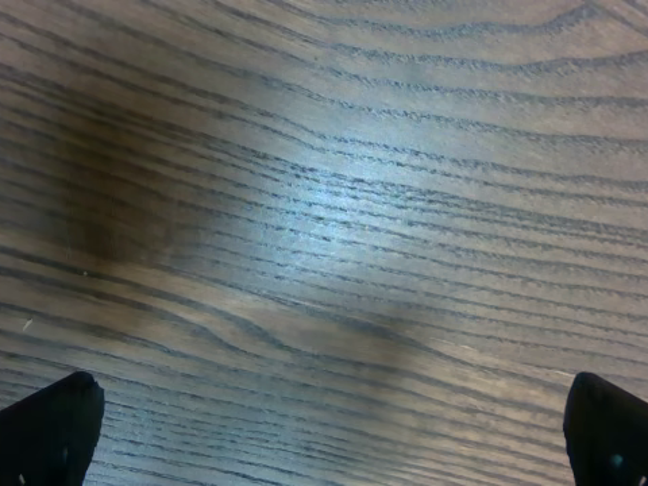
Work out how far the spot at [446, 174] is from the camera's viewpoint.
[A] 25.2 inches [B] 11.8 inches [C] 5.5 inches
C

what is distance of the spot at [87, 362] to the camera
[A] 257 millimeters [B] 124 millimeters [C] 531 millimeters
B

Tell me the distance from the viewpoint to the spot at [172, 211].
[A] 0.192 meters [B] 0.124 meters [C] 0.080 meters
B

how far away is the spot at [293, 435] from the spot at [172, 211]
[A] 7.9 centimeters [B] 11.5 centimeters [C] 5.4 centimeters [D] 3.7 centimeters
A

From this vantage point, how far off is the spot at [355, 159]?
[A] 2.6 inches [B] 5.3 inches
B

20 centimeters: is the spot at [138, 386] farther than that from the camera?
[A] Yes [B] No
B

